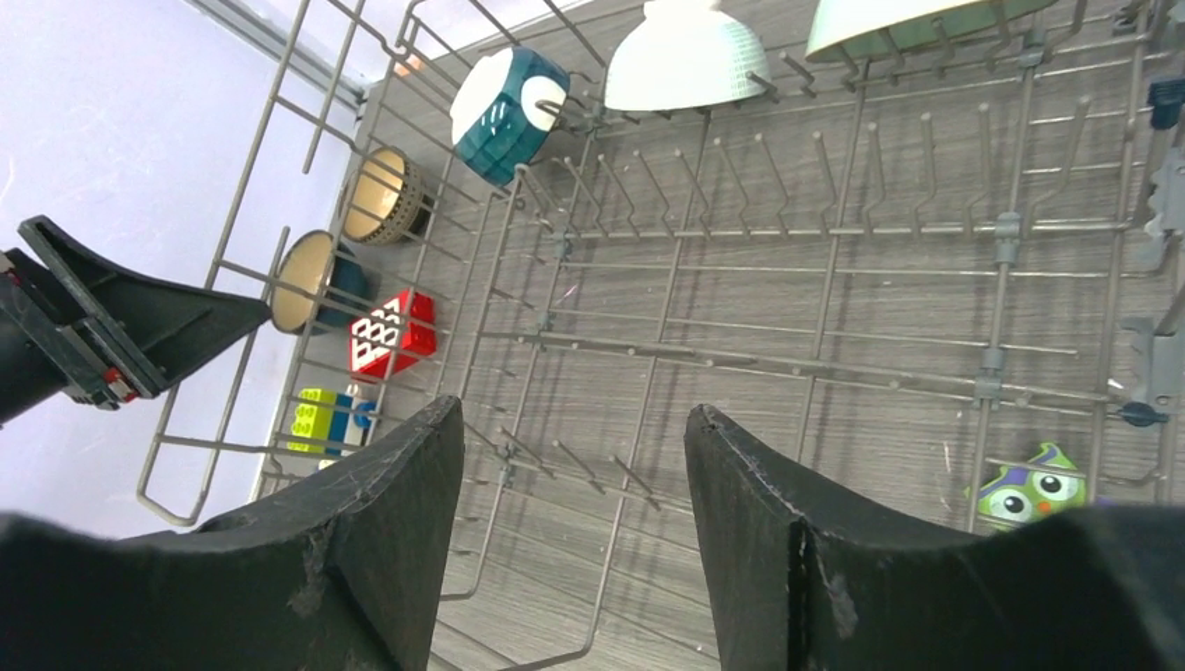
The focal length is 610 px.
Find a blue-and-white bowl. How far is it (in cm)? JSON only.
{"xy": [516, 80], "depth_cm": 46.0}
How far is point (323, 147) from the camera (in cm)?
88.5
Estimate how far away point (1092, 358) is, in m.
0.308
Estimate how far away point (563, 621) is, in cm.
44.1
